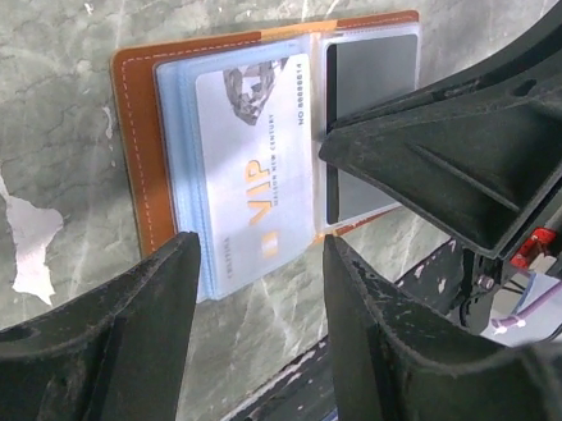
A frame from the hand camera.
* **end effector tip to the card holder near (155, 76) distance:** 2.7 inches
